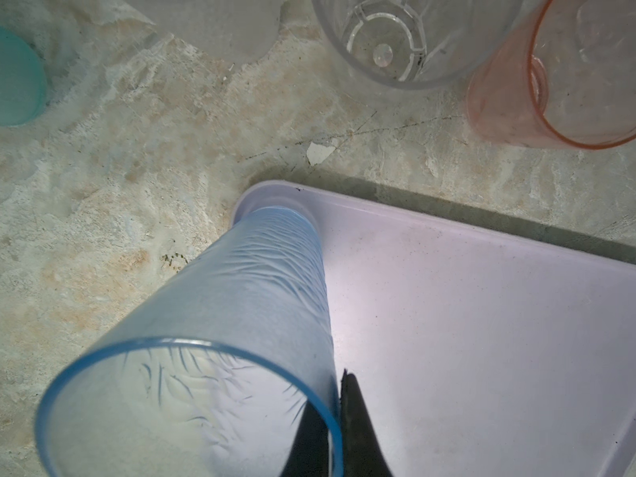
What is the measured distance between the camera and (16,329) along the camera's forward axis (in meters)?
0.240

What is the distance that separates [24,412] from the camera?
10.20 inches

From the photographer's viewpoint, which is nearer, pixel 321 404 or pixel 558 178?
pixel 321 404

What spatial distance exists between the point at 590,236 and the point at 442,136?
0.141 meters

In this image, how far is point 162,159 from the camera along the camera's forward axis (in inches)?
7.99

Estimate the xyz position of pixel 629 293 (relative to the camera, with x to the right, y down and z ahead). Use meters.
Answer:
(0.255, 0.042, 0.205)

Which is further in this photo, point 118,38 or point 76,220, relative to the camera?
point 76,220

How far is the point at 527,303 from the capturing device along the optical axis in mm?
210

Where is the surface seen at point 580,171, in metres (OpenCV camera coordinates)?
(0.196, -0.047, 0.189)

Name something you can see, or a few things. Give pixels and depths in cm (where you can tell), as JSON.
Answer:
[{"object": "pale lilac tray", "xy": [478, 309], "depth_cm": 21.3}, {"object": "tall blue glass", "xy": [230, 330]}]

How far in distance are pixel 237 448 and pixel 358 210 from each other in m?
0.147

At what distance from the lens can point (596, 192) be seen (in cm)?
19.1

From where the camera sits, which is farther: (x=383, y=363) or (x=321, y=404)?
(x=383, y=363)

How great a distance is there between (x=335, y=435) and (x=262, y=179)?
166mm

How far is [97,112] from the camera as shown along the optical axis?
7.80 inches

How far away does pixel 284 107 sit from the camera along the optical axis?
19.0 centimetres

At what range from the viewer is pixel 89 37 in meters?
0.187

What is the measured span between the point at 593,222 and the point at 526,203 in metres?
0.057
